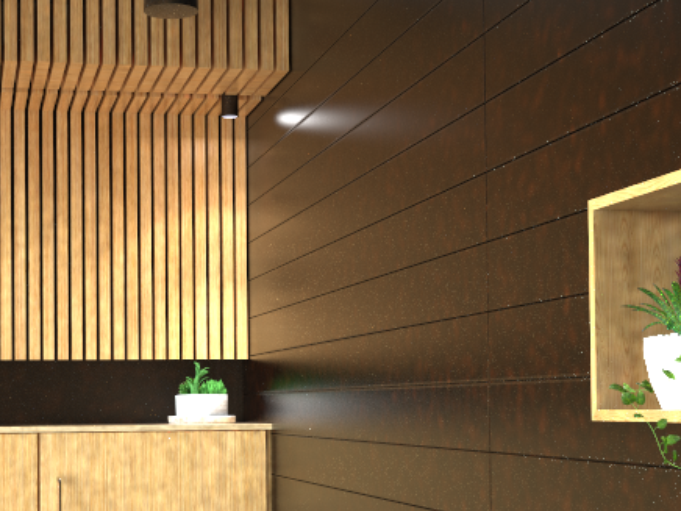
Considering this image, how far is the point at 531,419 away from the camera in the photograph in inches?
159

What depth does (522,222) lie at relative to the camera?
415 centimetres

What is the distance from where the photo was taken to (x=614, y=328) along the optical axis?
313 centimetres

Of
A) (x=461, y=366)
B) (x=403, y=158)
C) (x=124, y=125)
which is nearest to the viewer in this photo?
(x=461, y=366)

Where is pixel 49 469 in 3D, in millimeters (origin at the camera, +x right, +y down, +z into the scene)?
(-1520, 1115, 7090)

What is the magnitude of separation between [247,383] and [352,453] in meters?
2.28

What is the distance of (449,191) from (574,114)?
0.99 metres

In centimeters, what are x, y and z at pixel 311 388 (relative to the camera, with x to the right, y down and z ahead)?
(-14, 63, 659)

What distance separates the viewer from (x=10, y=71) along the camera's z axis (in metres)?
6.95

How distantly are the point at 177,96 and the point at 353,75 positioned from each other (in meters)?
1.99

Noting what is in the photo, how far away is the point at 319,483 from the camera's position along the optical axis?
641 centimetres

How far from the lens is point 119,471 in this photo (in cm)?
719

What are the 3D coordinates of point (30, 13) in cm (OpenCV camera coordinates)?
(-152, -118, 679)

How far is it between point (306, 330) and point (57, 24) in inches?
76.4

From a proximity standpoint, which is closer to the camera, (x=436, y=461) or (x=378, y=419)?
(x=436, y=461)

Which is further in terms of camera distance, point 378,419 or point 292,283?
point 292,283

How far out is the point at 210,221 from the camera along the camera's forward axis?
318 inches

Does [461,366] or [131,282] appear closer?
[461,366]

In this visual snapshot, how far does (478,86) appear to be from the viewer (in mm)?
4530

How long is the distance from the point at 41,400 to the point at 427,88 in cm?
380

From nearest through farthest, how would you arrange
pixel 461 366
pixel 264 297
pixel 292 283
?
pixel 461 366 → pixel 292 283 → pixel 264 297

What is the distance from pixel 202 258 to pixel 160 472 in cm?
139

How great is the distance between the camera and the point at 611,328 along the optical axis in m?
3.12
